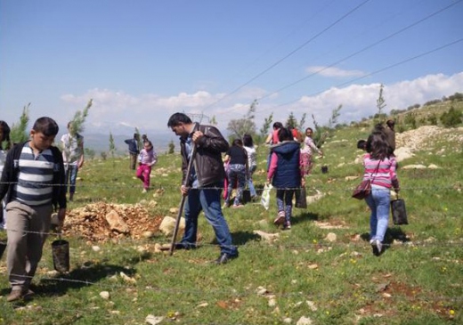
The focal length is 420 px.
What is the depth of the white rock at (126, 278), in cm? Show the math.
Edges: (119, 273), (136, 282)
Real size ≈ 26.3 cm
Size in pixels = √((136 - 119)² + (282 - 273)²) = 19 px
Distance = focal length × real size / size in pixels = 420 × 26.3 / 19 = 581.4 cm
